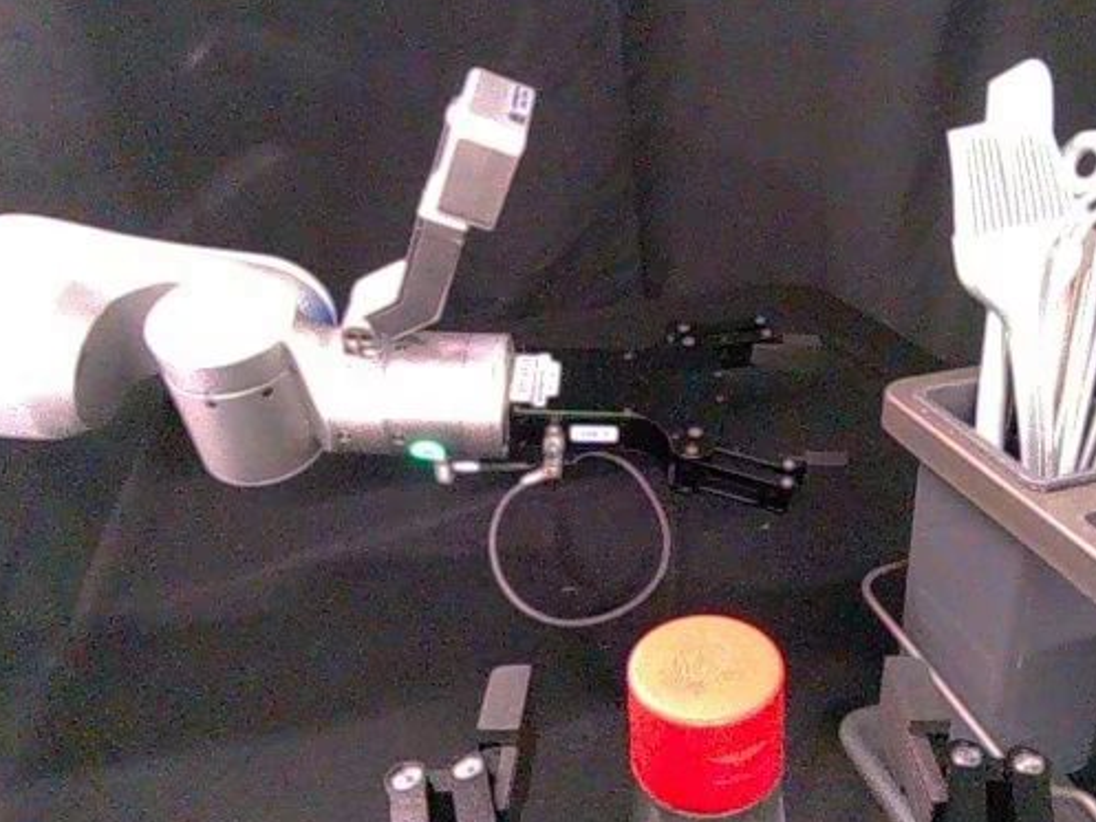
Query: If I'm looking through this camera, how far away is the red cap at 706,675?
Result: 157 millimeters
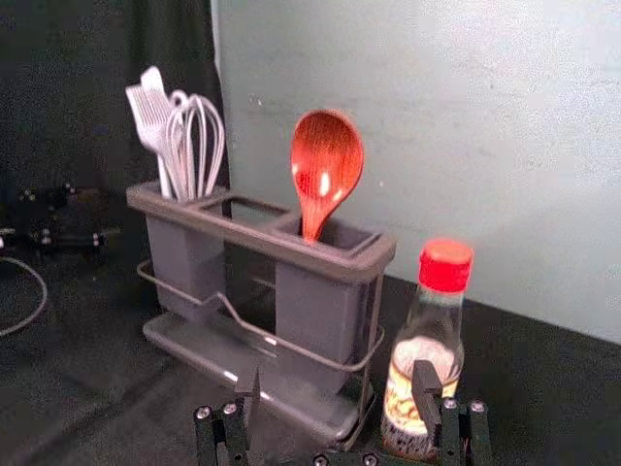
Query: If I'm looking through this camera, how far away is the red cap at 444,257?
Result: 219 millimeters
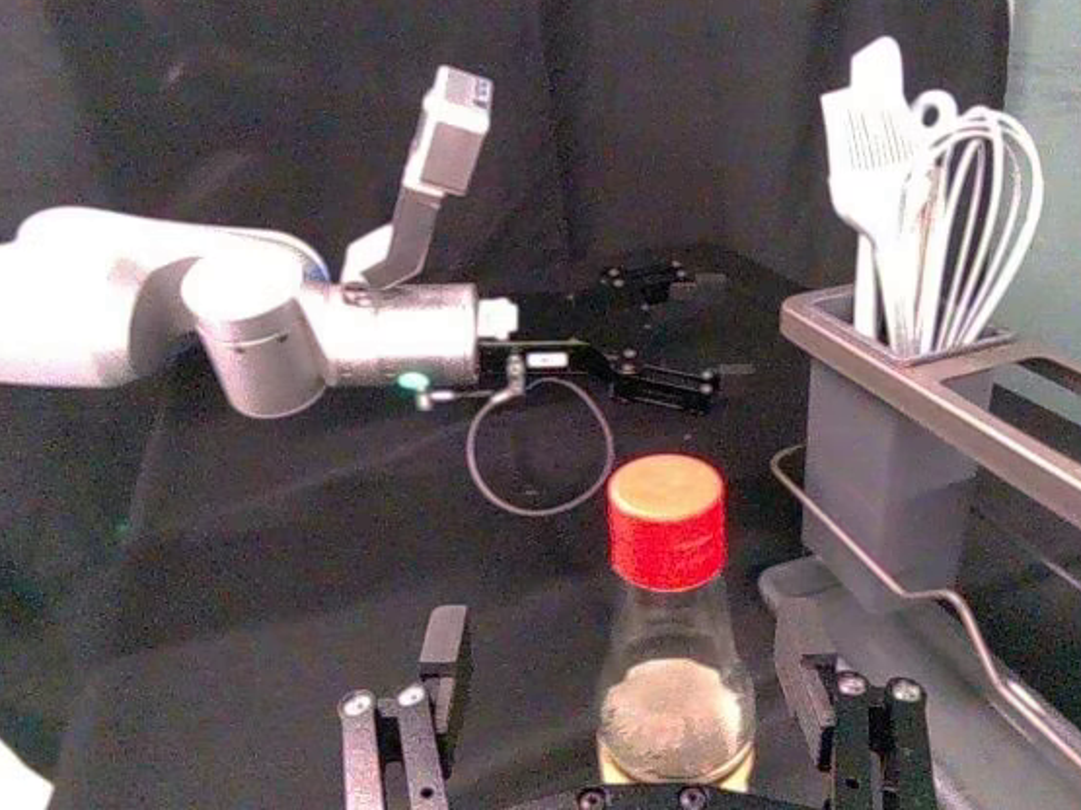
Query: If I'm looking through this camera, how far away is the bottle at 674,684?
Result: 202 millimeters
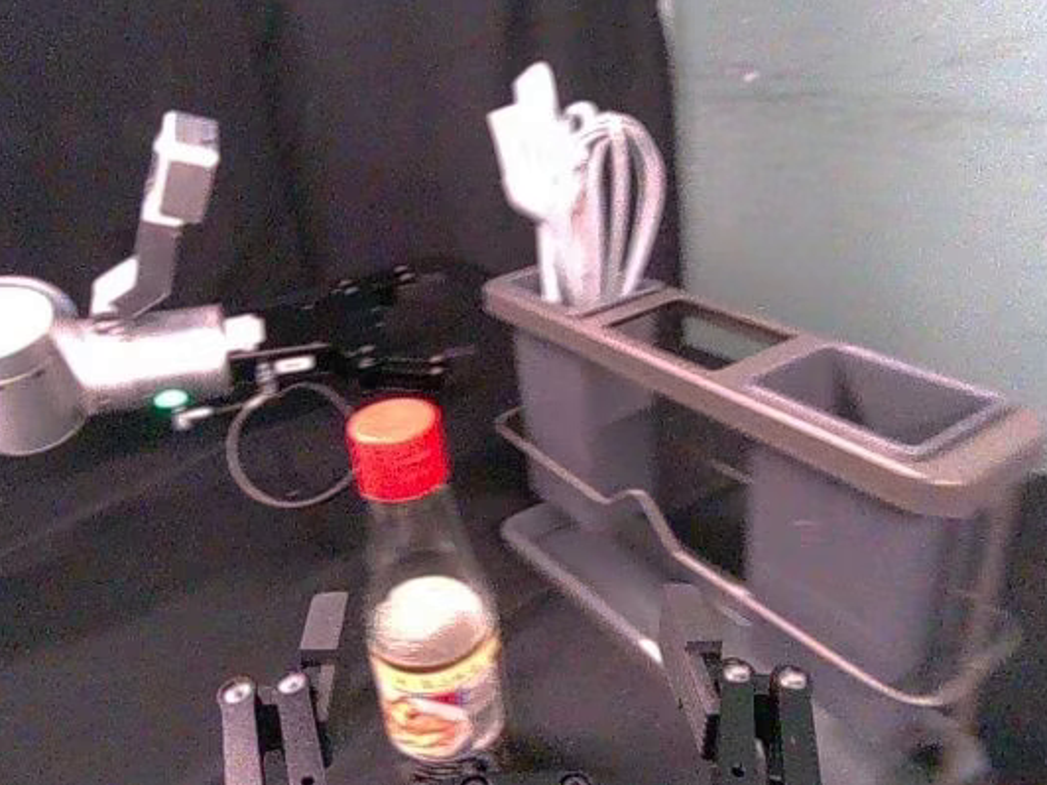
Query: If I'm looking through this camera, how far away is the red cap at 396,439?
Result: 240 millimeters
